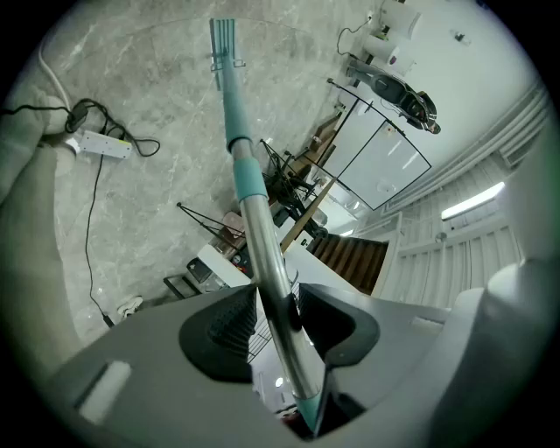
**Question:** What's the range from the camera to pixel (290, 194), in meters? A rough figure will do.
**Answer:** about 1.54 meters

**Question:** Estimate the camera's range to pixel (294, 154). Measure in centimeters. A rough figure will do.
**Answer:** about 208 centimeters

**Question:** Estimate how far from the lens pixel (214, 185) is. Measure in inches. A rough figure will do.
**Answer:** about 39 inches

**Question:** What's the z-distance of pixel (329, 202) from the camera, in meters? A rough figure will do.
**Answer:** about 4.33 meters

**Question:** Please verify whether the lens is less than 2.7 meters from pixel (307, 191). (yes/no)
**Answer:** yes

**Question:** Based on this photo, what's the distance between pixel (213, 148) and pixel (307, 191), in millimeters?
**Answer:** about 1189 millimeters

